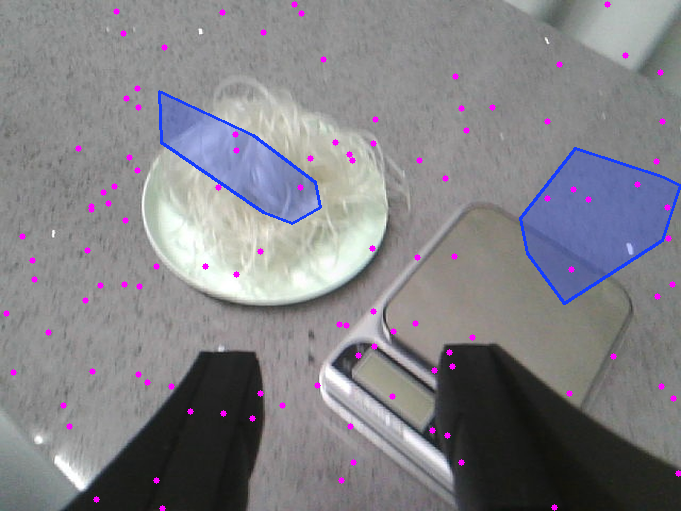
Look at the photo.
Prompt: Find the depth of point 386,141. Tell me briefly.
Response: 481 millimeters, roughly.

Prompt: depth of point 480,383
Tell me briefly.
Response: About 99 millimeters.

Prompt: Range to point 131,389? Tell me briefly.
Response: Roughly 333 millimeters.

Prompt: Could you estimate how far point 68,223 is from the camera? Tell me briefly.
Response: Somewhere near 392 millimeters.

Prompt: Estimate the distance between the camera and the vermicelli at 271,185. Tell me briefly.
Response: 355 millimeters.

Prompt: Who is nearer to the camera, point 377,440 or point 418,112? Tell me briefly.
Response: Point 377,440 is the nearer one.

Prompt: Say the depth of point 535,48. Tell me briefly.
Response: It's roughly 589 millimeters from the lens.

